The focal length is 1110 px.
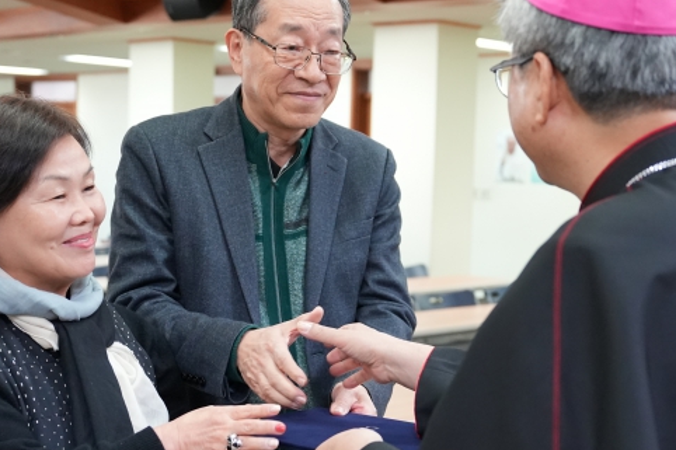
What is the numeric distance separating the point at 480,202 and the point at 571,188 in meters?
12.0

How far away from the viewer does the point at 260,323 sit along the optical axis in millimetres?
1950

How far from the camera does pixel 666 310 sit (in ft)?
3.54

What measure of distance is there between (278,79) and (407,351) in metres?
0.54

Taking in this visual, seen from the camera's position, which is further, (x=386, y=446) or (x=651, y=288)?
(x=386, y=446)

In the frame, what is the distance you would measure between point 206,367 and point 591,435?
0.86 meters

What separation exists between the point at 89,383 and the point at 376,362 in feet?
1.44

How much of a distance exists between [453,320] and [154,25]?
5360mm

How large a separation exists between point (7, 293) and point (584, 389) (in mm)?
885

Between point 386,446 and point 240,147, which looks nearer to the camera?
point 386,446

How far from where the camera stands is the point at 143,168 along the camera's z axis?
6.47ft

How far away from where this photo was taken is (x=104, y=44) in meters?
12.4

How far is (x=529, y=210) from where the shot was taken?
1283 cm

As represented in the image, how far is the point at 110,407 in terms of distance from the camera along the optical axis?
1644 millimetres

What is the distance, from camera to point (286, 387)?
168 cm

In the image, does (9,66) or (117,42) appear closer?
(117,42)

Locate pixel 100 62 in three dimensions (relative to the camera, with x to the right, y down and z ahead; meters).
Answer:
(-3.15, -2.14, 14.97)

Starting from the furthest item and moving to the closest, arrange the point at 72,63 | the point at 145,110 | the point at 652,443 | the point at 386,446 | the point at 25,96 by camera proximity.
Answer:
the point at 72,63
the point at 145,110
the point at 25,96
the point at 386,446
the point at 652,443

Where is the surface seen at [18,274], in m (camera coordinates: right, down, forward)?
(-0.48, 0.07, 1.67)

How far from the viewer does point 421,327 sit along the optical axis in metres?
5.39

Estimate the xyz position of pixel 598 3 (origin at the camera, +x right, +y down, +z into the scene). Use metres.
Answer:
(0.28, -0.23, 1.19)

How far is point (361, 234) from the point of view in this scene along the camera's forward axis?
6.77 feet

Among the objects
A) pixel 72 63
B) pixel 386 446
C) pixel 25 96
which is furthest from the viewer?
pixel 72 63
